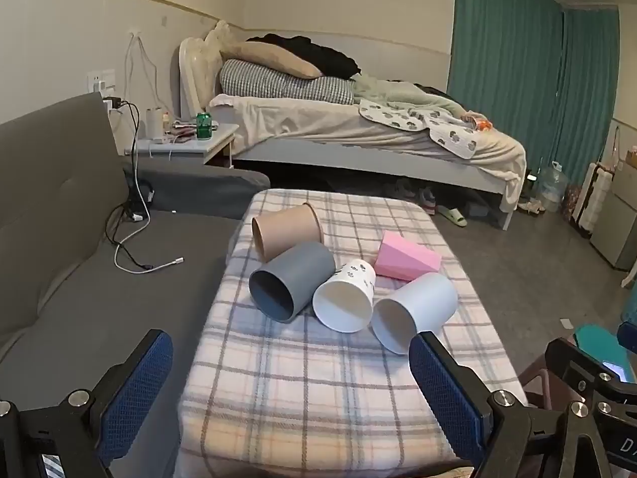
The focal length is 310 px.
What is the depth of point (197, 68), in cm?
148.9
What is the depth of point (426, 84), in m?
2.68
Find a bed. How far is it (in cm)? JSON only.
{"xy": [351, 125], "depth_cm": 157.4}
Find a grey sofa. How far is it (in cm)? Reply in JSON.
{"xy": [24, 256], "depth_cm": 54.3}
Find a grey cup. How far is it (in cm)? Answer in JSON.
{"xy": [291, 281], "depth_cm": 34.7}
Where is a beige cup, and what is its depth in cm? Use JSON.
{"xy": [285, 229], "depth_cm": 43.3}
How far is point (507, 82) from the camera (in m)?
2.49
